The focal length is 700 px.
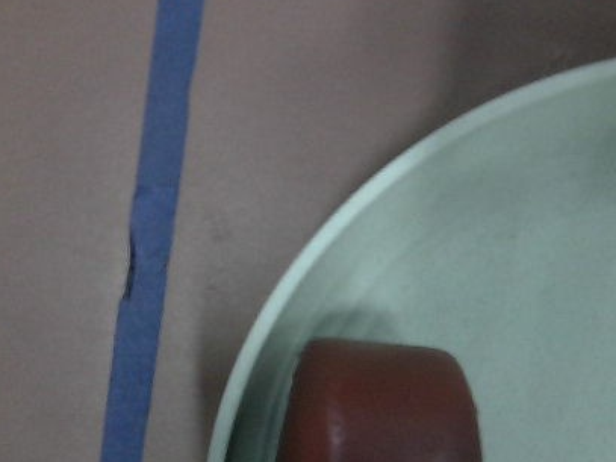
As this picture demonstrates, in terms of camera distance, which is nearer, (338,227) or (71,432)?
(338,227)

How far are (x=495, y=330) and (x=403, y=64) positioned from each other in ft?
0.206

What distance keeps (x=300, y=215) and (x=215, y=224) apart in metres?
0.019

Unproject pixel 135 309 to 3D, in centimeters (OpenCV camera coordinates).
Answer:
(-4.0, 1.8, 16.4)

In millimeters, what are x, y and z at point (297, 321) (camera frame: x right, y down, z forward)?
(-2, 19, 148)

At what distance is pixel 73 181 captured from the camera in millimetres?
162

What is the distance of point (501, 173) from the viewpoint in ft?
0.485

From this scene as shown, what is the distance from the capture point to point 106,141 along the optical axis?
0.529 ft

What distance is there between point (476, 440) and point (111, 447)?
0.295 feet

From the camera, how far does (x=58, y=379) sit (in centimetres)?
16.7

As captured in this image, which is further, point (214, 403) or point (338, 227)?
point (214, 403)

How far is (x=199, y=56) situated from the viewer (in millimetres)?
158

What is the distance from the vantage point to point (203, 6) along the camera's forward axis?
0.157 metres

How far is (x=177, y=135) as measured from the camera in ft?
0.525

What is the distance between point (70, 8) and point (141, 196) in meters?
0.044

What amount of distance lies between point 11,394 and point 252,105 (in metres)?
0.090

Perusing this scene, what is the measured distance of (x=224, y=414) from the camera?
142mm

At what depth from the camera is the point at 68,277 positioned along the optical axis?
16.4cm

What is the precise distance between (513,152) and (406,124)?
0.025 metres

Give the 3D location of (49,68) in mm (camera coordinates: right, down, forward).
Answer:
(-58, -36, 160)
